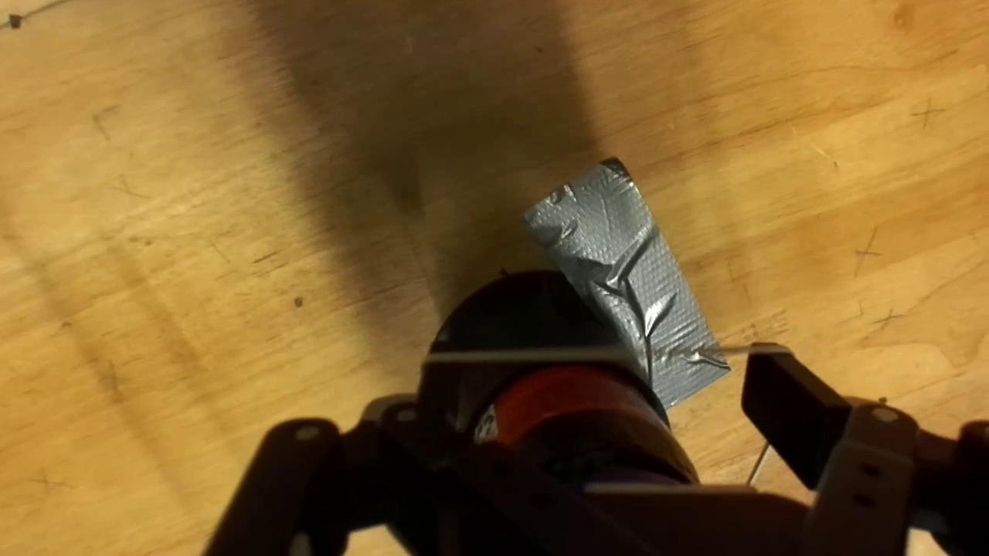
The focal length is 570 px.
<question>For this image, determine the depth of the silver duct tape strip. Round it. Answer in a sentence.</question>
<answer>The silver duct tape strip has a depth from the camera of 10 inches.</answer>
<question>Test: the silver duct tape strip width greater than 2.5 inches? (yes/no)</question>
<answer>No.</answer>
